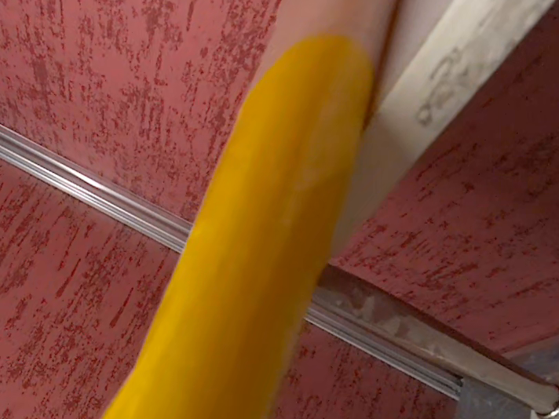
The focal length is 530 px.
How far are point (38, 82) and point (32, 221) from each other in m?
0.195

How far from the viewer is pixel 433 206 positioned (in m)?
0.596

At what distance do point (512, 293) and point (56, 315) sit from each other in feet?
1.775

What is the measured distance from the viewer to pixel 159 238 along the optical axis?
2.542ft

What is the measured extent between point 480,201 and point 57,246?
51.3 cm

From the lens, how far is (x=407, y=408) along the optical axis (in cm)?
79.4

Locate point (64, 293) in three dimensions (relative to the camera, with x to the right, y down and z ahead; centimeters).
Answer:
(-29.8, 10.7, 69.5)

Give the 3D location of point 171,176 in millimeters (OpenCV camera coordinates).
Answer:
(-144, -41, 705)

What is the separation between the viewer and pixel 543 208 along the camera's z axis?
55.8 cm

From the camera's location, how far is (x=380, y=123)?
0.145 m

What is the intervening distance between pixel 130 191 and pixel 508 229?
1.504 ft

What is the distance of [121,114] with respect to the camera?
634 mm

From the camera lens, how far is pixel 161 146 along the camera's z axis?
2.157 ft

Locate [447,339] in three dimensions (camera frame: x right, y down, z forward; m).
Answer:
(0.129, 0.103, 0.484)

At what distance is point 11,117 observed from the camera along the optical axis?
714mm

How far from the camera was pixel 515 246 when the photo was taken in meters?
0.607

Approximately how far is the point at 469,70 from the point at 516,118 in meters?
0.384
